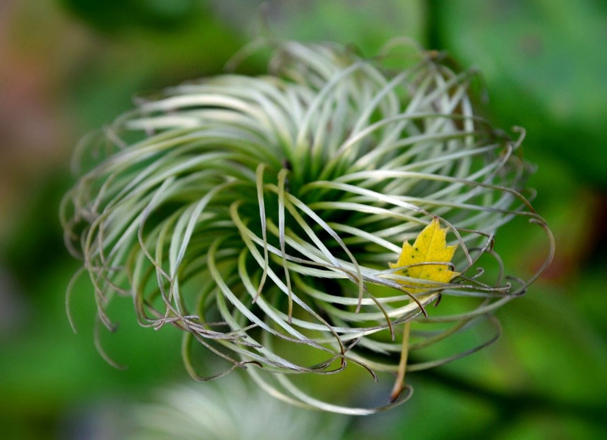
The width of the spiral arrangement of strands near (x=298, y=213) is sixty-three millimetres.
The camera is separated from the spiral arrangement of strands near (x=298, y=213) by one hundred twenty-six millimetres.
